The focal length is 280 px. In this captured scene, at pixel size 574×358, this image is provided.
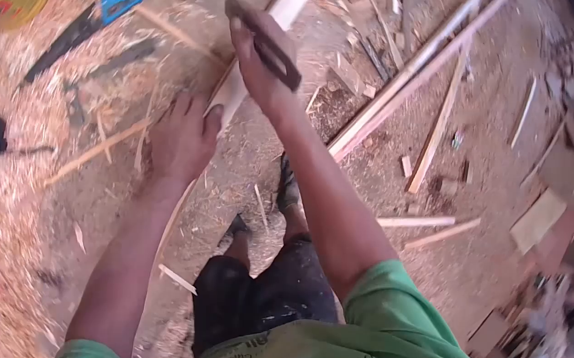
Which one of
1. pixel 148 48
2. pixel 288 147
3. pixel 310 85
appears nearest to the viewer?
pixel 288 147

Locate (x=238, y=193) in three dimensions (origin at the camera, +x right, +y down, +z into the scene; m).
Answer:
(-0.086, 0.027, 0.500)

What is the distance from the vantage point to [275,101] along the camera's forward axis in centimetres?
33.3

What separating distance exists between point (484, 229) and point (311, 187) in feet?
6.492

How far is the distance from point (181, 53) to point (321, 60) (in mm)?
252

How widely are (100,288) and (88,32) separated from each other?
0.434 meters

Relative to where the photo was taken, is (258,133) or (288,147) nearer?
(288,147)

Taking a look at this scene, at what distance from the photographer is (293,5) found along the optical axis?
426 mm

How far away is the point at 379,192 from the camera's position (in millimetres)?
1424

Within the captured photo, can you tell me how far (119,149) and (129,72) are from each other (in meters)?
0.135

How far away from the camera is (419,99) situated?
1.366m

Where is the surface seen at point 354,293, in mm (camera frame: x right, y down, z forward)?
(84, 135, 310)

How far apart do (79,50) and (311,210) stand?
18.96 inches

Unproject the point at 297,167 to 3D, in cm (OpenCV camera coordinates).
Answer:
(1.3, -1.5, 35.4)

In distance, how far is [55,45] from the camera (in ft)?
1.117

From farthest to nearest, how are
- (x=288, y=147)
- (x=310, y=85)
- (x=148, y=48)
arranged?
(x=310, y=85) → (x=148, y=48) → (x=288, y=147)

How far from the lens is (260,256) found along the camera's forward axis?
1296 millimetres

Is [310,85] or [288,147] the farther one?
[310,85]

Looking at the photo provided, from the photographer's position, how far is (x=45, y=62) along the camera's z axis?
13.22 inches

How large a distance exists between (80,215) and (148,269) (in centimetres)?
24.5

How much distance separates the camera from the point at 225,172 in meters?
0.482

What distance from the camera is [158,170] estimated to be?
1.256ft
